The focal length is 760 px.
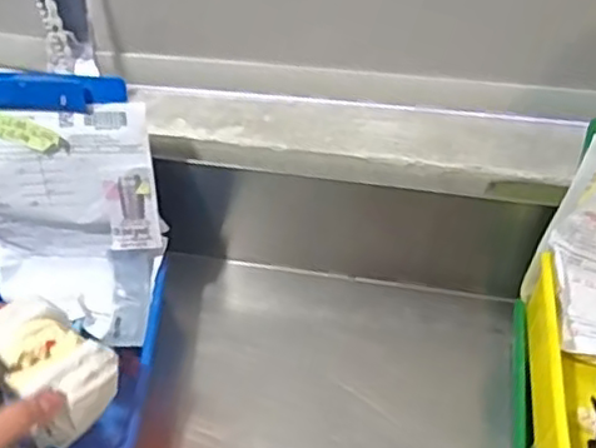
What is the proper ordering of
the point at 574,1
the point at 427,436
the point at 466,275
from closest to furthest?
the point at 574,1 → the point at 427,436 → the point at 466,275

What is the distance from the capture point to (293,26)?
0.568 meters

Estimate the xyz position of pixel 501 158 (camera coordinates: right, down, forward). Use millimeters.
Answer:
(154, -49, 578)

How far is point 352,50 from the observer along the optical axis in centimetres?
57.4

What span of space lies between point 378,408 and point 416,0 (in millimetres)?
295

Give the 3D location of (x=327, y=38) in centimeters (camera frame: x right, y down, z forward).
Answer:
(2.2, -13.8, 57.0)

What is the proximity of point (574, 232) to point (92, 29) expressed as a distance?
1.242 ft

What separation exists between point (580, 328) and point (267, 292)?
243 mm

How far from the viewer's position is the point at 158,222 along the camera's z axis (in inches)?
21.85

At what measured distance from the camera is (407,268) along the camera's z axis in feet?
2.196

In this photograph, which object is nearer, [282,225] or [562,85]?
[562,85]

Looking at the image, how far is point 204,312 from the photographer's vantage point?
0.632 meters

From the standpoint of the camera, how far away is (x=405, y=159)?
576mm

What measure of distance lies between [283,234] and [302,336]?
0.103 meters

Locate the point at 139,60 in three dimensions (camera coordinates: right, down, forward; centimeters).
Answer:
(-12.3, -12.6, 58.7)

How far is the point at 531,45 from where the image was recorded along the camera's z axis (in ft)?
1.714

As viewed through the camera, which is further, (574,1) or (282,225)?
(282,225)

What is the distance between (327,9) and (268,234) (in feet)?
0.675

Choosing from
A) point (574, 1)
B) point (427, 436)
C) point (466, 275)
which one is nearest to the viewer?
point (574, 1)

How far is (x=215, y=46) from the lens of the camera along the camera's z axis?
1.933 ft

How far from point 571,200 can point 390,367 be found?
185 millimetres

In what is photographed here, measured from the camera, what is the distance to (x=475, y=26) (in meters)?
0.529

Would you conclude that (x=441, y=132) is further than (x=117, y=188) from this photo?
Yes
